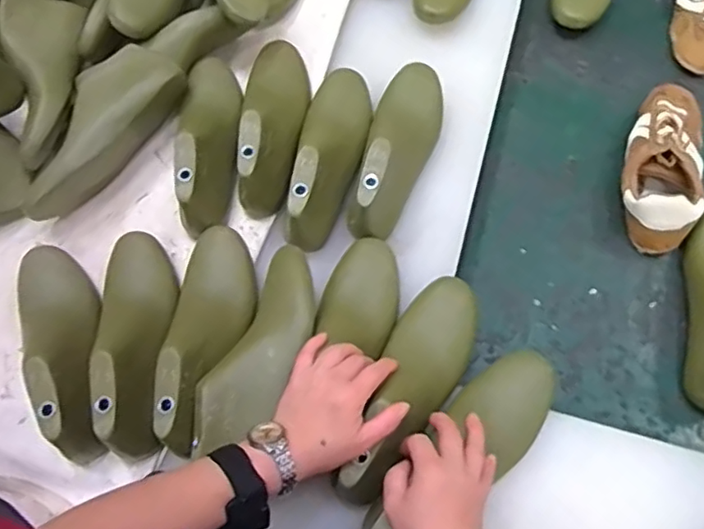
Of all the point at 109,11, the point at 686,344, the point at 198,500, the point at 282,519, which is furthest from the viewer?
the point at 109,11

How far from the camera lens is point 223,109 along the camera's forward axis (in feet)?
2.49

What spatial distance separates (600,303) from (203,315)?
457 mm

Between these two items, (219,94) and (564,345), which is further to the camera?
(219,94)

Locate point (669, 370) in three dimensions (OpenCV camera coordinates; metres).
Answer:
(0.356, 0.119, 0.675)

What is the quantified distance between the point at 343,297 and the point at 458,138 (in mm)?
273

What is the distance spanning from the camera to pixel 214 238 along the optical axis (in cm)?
67.5

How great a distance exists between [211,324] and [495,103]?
0.46 metres

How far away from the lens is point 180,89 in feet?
2.46

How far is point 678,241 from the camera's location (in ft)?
2.34

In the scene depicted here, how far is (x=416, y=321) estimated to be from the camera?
0.63 metres

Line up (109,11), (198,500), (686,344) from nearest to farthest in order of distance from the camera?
(198,500) → (686,344) → (109,11)

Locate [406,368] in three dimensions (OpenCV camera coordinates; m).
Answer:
(0.052, 0.099, 0.575)

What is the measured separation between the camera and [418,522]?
0.47 m

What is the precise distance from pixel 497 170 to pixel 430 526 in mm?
478

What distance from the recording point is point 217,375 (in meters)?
0.57

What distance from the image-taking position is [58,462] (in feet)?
1.99

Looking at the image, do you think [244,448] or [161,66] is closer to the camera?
[244,448]

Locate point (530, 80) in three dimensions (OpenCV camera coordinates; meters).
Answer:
(0.249, -0.256, 0.839)

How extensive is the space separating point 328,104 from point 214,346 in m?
0.34

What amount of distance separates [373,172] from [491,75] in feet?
0.88

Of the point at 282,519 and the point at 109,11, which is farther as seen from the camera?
the point at 109,11

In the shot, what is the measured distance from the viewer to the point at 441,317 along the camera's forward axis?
2.066ft
